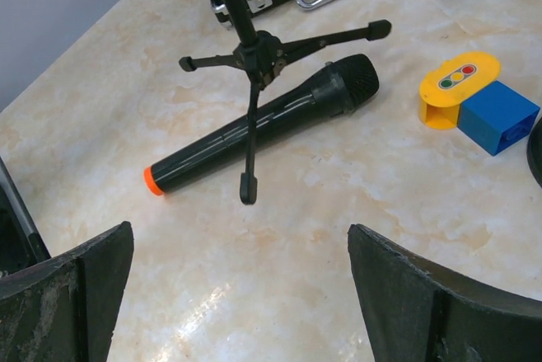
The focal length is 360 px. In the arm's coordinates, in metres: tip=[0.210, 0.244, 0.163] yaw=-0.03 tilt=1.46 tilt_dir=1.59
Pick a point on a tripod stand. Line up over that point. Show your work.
Tripod stand: at (263, 56)
Spot straight below the gripper: (316, 313)
Error right in the image ≈ -0.001 m
Error up in the image ≈ 0.166 m
Image right, in the arm's axes = (cos(yaw), sin(yaw)) = (cos(-0.03), sin(-0.03)) = (1.000, -0.030)
Image up, in the arm's axes = (-sin(yaw), cos(yaw)) = (0.030, 1.000)
Move = error right × image right + error up × image up = -0.001 × (1.000, -0.030) + 0.166 × (0.030, 1.000) = (0.004, 0.166) m
Goal = tip + move = (0.210, 0.244) + (0.004, 0.166) = (0.214, 0.410) m
Distance to move = √(0.004² + 0.166²) = 0.166 m
Lined up before the move (within 0.02 m)? 0.166 ≥ 0.02, so no
